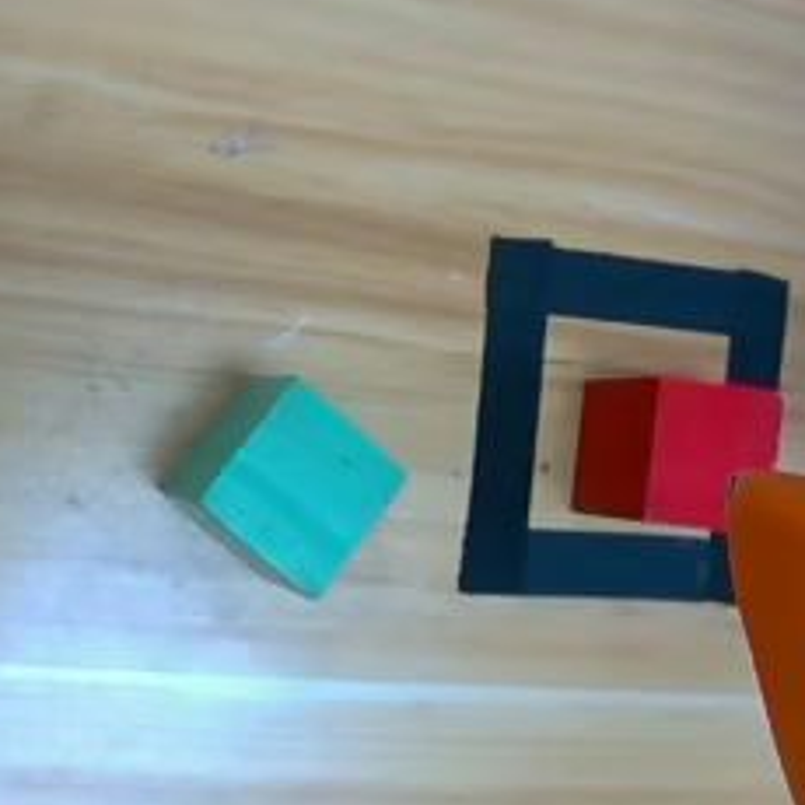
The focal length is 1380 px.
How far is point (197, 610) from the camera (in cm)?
37.7
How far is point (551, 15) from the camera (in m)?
0.40
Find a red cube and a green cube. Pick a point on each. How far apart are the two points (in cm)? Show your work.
Red cube: pixel (663, 446), depth ≈ 37.0 cm
Green cube: pixel (292, 484), depth ≈ 34.0 cm
Gap in the image plane ≈ 10.1 cm
Depth gap = 37.0 − 34.0 = 3.0 cm
Straight-line distance = √(gap in the image plane² + depth gap²) = √(10.1² + 3.0²) = 10.5 cm
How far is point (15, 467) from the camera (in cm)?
36.2
